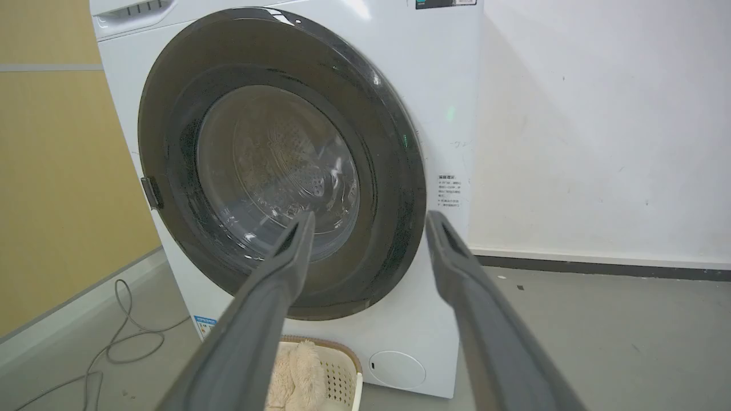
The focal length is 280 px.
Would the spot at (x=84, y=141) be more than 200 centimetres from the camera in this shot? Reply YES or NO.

NO.

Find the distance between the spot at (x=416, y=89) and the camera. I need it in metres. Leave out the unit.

0.349

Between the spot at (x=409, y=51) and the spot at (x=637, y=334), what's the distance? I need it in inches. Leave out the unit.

35.1

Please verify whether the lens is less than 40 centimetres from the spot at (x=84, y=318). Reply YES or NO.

NO.

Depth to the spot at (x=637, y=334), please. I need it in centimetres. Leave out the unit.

67.3

